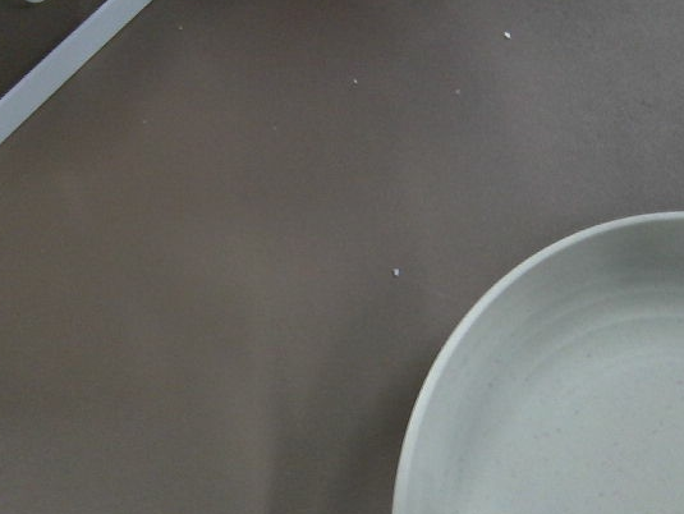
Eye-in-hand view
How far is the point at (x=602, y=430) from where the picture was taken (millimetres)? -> Estimated at 184 millimetres.
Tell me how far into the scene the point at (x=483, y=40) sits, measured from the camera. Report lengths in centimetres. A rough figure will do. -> Its depth is about 24 centimetres.
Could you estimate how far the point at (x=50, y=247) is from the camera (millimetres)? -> Close to 197 millimetres.
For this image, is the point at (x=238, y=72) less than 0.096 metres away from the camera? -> No
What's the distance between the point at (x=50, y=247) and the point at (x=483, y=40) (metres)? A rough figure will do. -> 0.18 metres or so.
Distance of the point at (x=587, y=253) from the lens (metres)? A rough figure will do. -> I'd estimate 0.19 metres.
